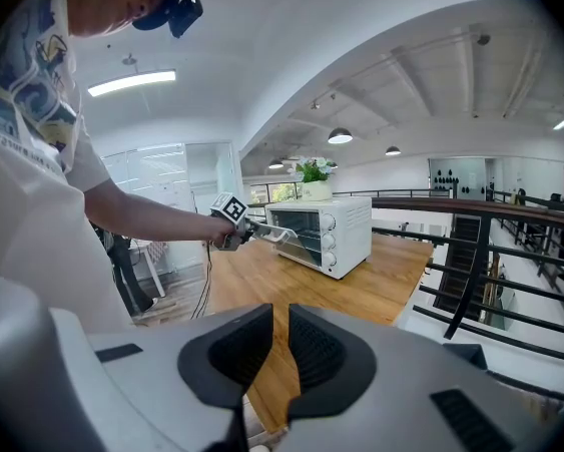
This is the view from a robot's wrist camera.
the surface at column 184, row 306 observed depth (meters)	1.6
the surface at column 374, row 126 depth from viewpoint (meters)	4.0
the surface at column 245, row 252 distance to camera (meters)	0.9
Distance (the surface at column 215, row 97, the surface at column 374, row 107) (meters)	3.9
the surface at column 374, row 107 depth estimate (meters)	3.0
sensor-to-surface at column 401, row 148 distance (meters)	3.8
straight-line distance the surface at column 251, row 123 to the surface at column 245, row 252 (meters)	2.6
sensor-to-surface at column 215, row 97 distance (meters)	2.5
